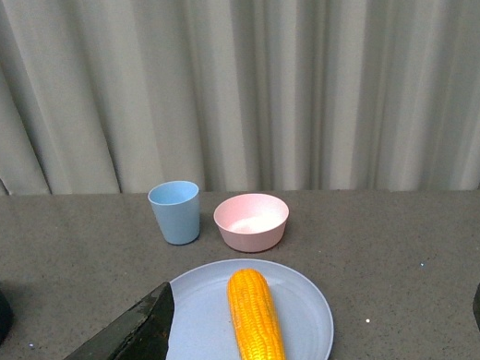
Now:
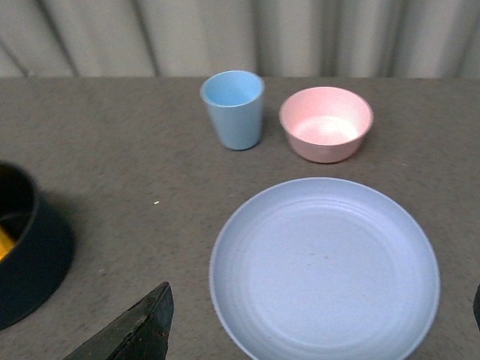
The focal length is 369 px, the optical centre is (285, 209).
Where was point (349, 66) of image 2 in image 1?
[281, 182]
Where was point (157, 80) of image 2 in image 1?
[119, 196]
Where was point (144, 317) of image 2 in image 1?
on the gripper
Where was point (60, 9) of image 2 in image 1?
[45, 141]
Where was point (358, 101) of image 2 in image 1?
[279, 202]
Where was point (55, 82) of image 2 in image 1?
[31, 198]
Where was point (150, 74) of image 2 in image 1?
[115, 191]
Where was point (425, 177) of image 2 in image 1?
[336, 260]
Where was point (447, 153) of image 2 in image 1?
[356, 242]
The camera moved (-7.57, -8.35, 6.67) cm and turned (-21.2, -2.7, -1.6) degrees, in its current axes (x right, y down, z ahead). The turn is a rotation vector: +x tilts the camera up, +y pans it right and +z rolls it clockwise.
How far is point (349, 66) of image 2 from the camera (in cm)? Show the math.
In image 1: (281, 182)
Lens distortion: small
Without the rotation = (281, 182) rotated by (21.2, 2.7, 1.6) degrees = (302, 34)
Parallax in x = 302 − 349 = -47 px
Pixels from centre = 302 − 285 = 17 px
Depth = (focal length × move right − pixels from centre × move ahead) / parallax = (369 × (-7.57) − 17 × 6.67) / (-47) = (-2793.33 − 113.39) / (-47) = -2906.72 / (-47) = 61.8 cm
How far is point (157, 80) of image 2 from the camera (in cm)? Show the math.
In image 1: (119, 196)
Lens distortion: small
Without the rotation = (119, 196) rotated by (21.2, 2.7, 1.6) degrees = (128, 48)
Parallax in y = 48 − 80 = -32 px
Pixels from centre = 48 − 209 = -161 px
Depth = (focal length × move down − pixels from centre × move ahead) / parallax = (369 × (-8.35) − (-161) × 6.67) / (-32) = (-3081.15 − (-1073.87)) / (-32) = -2007.28 / (-32) = 62.7 cm
